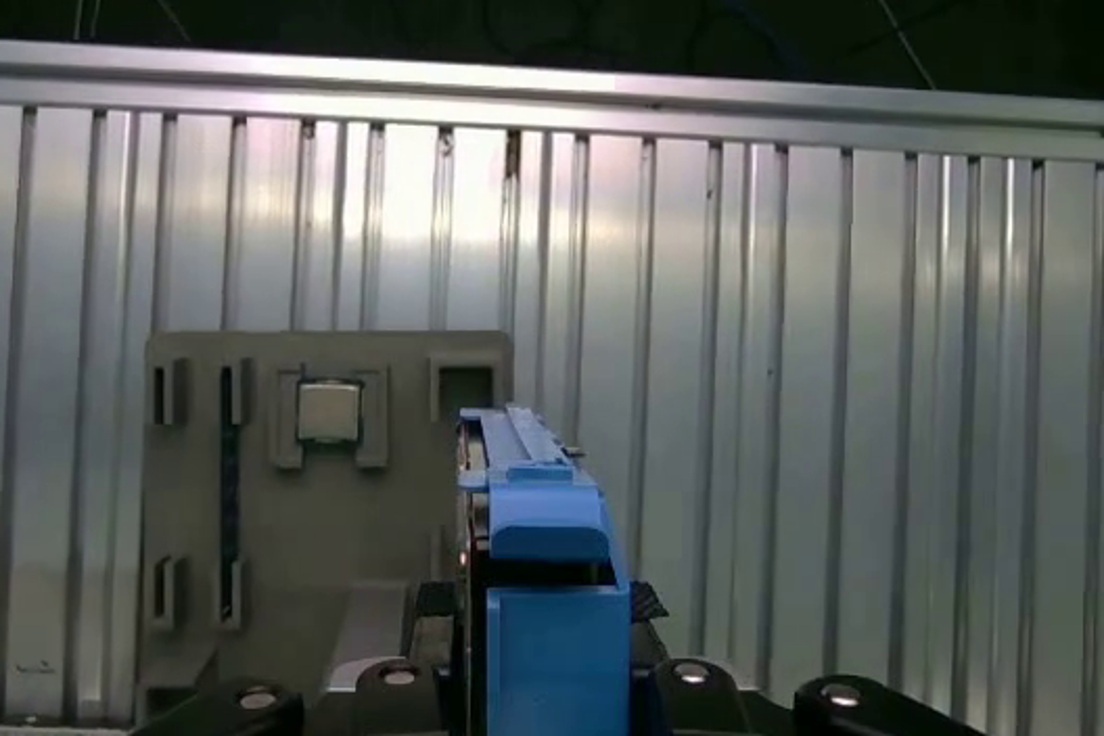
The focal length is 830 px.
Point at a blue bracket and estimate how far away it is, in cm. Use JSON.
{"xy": [557, 640], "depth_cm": 11.7}
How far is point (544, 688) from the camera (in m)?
0.117
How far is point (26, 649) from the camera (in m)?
0.467
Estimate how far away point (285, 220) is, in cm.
48.1
